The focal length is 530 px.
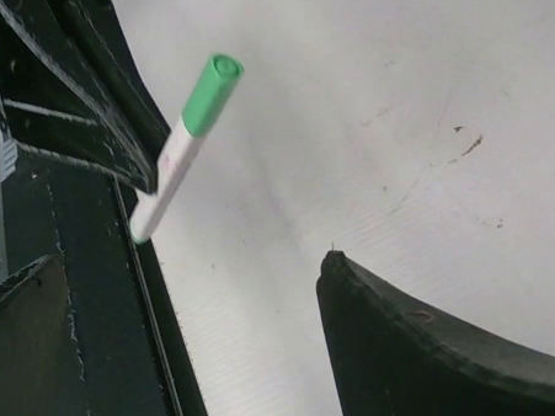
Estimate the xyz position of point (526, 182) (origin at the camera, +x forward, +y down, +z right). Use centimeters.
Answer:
(33.5, -1.5, 14.3)

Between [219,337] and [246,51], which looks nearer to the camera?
[219,337]

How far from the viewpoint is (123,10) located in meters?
0.583

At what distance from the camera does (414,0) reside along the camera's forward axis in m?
0.425

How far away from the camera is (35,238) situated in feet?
1.579

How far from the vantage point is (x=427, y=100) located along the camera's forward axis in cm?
38.3

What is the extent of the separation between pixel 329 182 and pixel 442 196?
75mm

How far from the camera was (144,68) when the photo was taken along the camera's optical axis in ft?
1.712

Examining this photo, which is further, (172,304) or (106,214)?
(106,214)

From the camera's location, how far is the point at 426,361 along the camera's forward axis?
85mm

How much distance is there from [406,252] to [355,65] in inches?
6.22

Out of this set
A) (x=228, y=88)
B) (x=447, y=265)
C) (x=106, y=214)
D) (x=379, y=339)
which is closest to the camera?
(x=379, y=339)

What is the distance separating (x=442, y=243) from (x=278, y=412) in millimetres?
143

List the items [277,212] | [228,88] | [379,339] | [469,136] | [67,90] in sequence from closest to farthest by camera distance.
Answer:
[379,339]
[228,88]
[67,90]
[469,136]
[277,212]

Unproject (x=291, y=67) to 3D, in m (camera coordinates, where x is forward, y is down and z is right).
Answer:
(0.445, -0.117, 0.010)

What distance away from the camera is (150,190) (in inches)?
8.51

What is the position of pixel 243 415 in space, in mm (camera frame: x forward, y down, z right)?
(337, 131, -23)

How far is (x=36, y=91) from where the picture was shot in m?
0.222

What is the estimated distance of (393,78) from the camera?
402 millimetres

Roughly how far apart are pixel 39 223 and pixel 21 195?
0.179 ft

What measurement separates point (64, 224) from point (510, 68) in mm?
378

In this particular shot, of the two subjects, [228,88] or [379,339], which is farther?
[228,88]
